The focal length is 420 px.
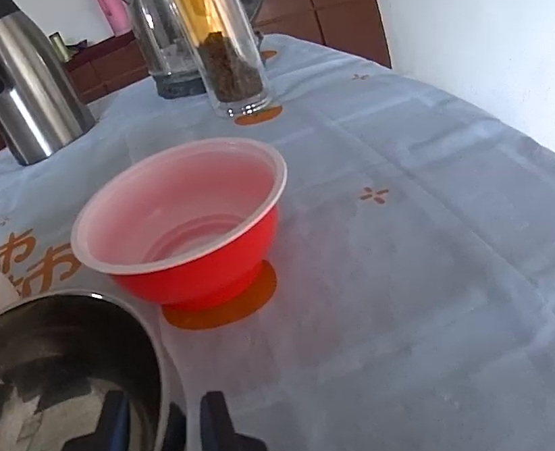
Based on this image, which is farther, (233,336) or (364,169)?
(364,169)

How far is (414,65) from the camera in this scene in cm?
217.2

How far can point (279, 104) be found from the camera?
16.23 inches

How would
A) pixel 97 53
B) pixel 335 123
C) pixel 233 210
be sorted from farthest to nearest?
pixel 97 53, pixel 335 123, pixel 233 210

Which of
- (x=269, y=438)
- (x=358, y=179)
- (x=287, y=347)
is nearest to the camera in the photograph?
(x=269, y=438)

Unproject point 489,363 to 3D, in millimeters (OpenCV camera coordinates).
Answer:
(94, 51, 153)

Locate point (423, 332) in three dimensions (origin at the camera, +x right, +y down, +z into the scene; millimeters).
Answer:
(67, 43, 172)

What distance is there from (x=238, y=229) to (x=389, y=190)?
0.424 ft

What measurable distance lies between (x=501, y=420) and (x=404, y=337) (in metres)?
0.058

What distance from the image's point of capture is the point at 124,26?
2088mm

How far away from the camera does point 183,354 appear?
188mm

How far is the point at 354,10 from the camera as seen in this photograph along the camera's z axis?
85.38 inches

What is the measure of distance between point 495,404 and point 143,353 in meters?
0.140

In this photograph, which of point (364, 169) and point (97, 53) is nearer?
point (364, 169)

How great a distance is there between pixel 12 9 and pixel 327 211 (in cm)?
48.9

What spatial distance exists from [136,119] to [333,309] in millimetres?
405

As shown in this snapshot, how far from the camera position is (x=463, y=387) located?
147 mm

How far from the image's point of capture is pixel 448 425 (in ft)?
0.447

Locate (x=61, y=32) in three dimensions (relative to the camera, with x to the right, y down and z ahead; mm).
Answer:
(-1189, -1241, 2072)

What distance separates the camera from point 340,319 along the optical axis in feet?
0.615

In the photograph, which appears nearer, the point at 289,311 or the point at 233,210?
the point at 289,311

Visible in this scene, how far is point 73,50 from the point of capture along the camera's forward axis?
2.032 m

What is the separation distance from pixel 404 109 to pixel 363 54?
2226 mm
